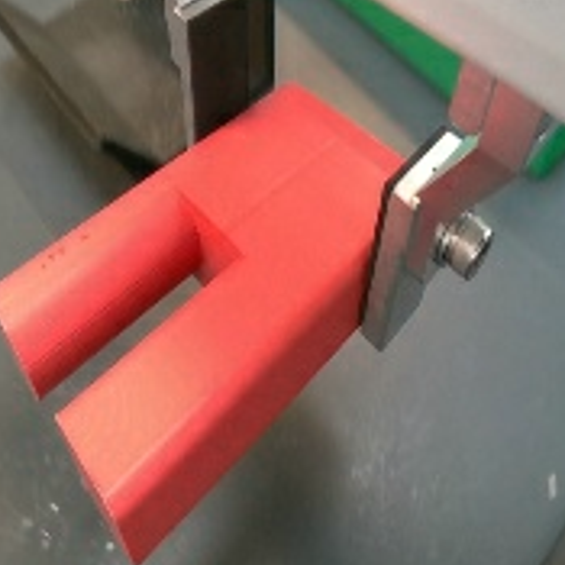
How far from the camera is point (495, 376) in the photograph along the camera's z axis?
0.210 m

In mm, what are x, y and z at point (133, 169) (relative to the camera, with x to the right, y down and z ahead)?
(-75, -43, 256)

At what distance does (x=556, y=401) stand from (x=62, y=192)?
0.235 meters

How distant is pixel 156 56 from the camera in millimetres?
285

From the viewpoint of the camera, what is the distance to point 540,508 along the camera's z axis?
18.6cm

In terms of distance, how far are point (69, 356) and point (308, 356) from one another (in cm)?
6.4

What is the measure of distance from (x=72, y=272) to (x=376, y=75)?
21.0 centimetres

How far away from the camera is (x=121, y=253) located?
138mm

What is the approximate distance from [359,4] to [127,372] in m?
0.249

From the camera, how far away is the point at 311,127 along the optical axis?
16.4 cm

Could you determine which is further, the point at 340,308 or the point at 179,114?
the point at 179,114

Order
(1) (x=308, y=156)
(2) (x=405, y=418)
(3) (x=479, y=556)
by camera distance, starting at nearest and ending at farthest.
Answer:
(1) (x=308, y=156) < (3) (x=479, y=556) < (2) (x=405, y=418)

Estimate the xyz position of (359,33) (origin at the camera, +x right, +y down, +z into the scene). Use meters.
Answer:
(0.045, -0.110, 0.307)

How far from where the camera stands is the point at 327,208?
144 millimetres

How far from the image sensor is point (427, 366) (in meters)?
0.211

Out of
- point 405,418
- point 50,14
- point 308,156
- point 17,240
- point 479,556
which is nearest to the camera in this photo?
point 308,156

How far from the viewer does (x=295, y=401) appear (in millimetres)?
206

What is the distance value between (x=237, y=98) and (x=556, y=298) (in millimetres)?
156

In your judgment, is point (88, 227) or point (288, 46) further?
point (288, 46)

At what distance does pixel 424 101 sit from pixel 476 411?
13.7 cm

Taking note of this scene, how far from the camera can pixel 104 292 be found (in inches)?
5.33

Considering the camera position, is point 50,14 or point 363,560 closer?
point 363,560

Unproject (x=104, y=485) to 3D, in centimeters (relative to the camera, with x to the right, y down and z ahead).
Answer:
(-3.6, 3.1, 9.8)
